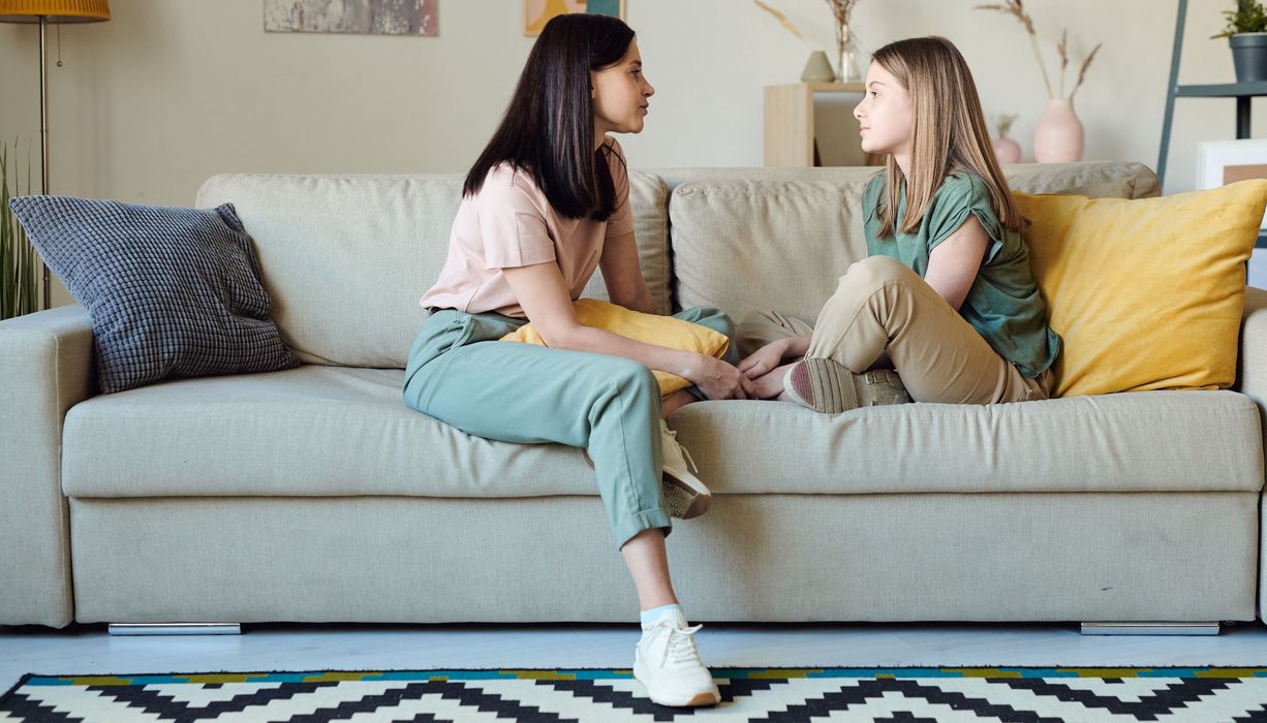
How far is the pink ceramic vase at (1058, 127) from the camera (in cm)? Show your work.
Edges: (1058, 98), (1058, 163)
True size ~ 21.2 cm
Apparent size = 163 - 98 = 65 px
Focal length ~ 1250 px
Distance = focal length * true size / apparent size = 1250 * 21.2 / 65 = 407.7 cm
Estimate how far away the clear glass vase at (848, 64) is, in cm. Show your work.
Edges: (850, 44), (850, 83)
True size ~ 12.7 cm
Apparent size = 83 - 44 = 39 px
Distance = focal length * true size / apparent size = 1250 * 12.7 / 39 = 407.1 cm
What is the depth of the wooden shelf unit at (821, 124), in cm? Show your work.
Edges: (763, 156), (867, 156)
True size ~ 33.7 cm
Apparent size = 867 - 763 = 104 px
Distance = focal length * true size / apparent size = 1250 * 33.7 / 104 = 405.0 cm
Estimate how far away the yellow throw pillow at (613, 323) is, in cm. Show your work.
Edges: (503, 338), (728, 347)
True size ~ 36.8 cm
Apparent size = sqrt((728 - 503)**2 + (347 - 338)**2) = 225 px
Distance = focal length * true size / apparent size = 1250 * 36.8 / 225 = 204.4 cm
